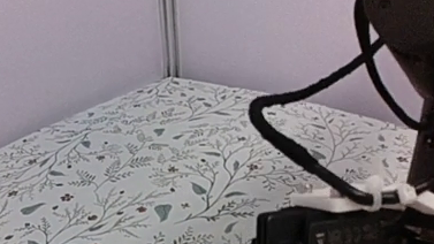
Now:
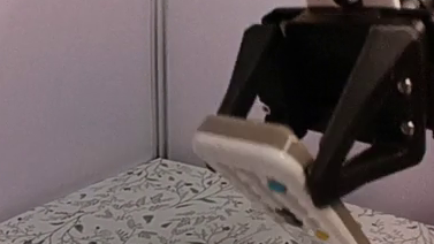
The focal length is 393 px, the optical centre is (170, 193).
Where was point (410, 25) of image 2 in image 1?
moved
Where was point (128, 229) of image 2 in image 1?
[138, 142]
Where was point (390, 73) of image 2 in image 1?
moved
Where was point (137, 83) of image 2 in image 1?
[144, 0]
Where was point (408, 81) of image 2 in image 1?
moved
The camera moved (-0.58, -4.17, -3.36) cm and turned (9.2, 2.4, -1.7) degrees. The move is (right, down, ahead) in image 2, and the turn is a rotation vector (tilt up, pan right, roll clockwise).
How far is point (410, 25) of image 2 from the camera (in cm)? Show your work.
Same point in image 1: it moved, so can't triangulate
Depth ≈ 13.2 cm
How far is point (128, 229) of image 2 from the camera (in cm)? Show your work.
Same point in image 1: (138, 142)
Lens distortion: small
Corrected for the turn = (138, 142) rotated by (-9.2, -2.4, 1.7) degrees = (122, 204)
Shift in y = 204 - 229 = -25 px
Pixels from centre = 204 - 193 = 11 px
Depth = (focal length × move down - pixels from centre × move ahead) / shift = (393 × (-4.17) - 11 × (-3.36)) / (-25) = (-1638.81 - (-36.96)) / (-25) = -1601.85 / (-25) = 64.1 cm
